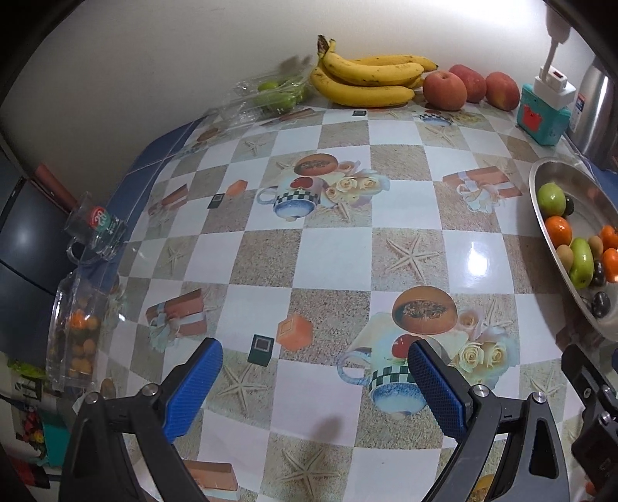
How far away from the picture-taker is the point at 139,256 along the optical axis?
0.287m

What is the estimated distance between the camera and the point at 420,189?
21.5 cm

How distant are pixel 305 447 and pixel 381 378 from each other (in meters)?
0.080

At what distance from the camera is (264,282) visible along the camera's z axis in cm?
21.4

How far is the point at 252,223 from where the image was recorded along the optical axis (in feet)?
0.818

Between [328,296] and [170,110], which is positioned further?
[170,110]

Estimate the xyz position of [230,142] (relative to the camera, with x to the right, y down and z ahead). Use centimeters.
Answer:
(-13.7, -21.7, 33.7)

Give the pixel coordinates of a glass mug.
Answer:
[94, 229]

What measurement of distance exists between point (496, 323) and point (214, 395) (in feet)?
0.811

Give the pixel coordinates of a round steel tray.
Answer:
(541, 182)

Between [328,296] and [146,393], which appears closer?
[146,393]

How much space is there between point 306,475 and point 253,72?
647mm

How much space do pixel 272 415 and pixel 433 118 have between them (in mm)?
406

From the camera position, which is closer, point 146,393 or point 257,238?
point 146,393

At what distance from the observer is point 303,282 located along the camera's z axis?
205mm

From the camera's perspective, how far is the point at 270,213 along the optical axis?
9.78 inches

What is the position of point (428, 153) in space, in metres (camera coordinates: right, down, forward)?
(0.136, -0.141, 0.231)

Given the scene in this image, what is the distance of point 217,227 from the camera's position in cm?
26.2

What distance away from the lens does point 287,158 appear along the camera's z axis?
11.13 inches
